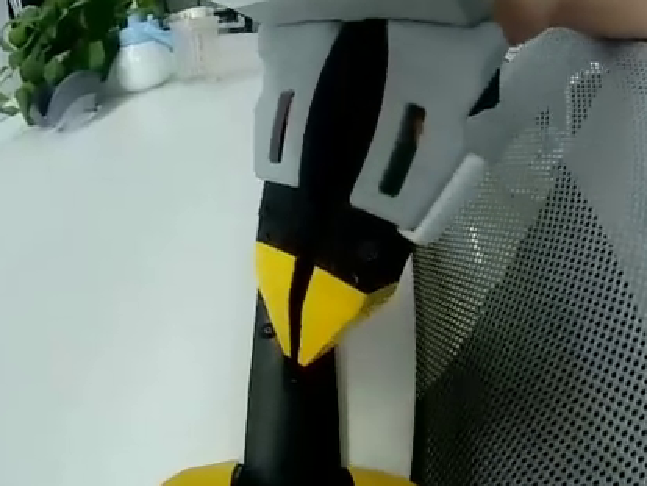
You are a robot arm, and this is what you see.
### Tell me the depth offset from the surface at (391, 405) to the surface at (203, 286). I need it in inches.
~1.6 inches

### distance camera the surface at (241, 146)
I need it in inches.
~12.1 inches

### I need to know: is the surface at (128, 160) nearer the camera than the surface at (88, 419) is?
nope

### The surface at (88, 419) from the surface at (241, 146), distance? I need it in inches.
~10.5 inches

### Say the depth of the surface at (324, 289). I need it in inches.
~4.4 inches

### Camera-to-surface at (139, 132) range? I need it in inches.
~13.5 inches

